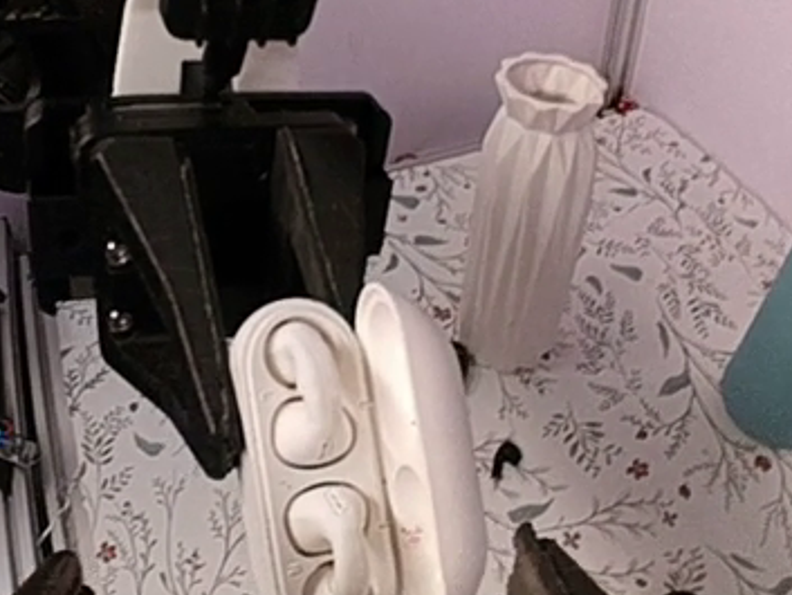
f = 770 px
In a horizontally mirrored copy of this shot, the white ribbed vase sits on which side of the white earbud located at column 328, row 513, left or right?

left

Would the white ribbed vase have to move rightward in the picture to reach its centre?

no

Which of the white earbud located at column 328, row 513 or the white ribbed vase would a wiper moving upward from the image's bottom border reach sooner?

the white earbud

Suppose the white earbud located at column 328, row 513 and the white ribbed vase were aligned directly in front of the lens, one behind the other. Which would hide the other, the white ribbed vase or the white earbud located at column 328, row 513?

the white earbud

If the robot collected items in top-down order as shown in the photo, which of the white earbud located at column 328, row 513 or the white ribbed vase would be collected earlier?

the white ribbed vase

